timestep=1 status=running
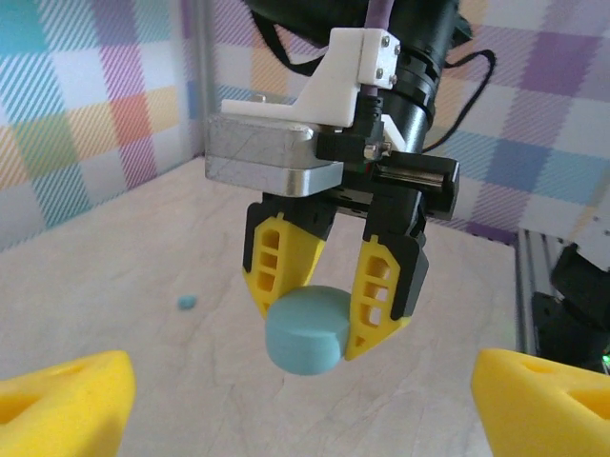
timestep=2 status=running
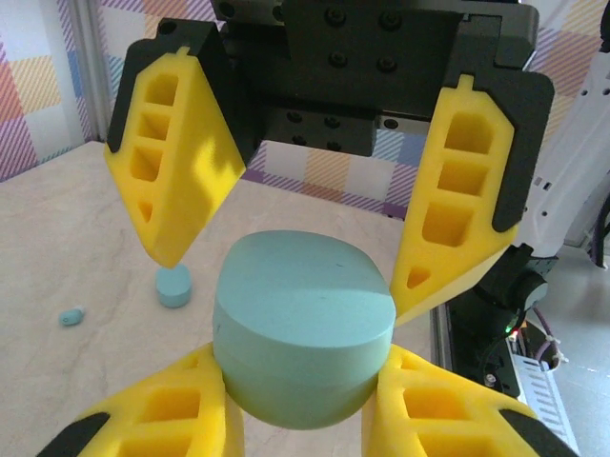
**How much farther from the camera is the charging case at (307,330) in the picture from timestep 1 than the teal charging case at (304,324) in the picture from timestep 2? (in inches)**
4.0 inches.

